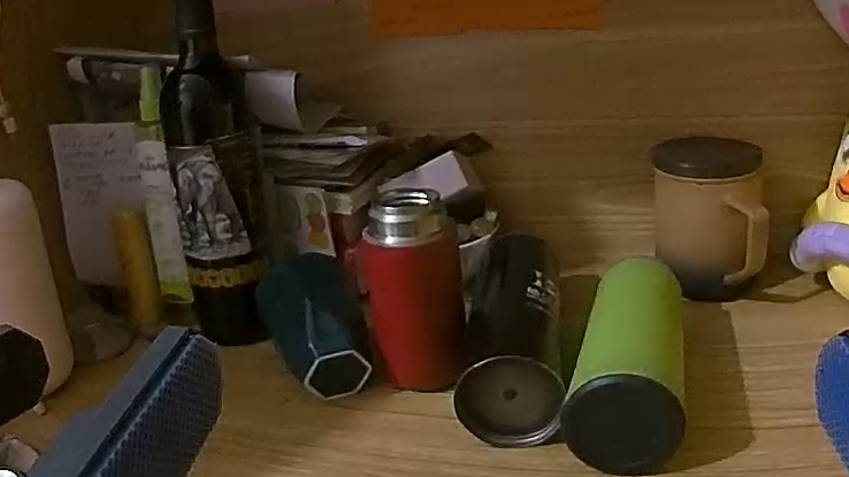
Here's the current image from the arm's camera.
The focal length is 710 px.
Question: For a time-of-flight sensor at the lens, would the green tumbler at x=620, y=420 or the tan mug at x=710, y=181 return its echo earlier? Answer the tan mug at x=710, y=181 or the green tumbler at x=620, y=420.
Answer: the green tumbler

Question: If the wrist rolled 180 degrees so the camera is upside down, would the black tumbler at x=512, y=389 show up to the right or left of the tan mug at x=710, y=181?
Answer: right

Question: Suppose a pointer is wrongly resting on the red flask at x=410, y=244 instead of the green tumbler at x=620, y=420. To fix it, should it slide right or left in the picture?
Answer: right

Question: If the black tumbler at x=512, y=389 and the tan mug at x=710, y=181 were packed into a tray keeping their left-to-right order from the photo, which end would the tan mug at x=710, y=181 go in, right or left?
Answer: right

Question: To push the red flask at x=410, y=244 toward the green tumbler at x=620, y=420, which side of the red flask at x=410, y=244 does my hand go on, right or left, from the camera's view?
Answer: left

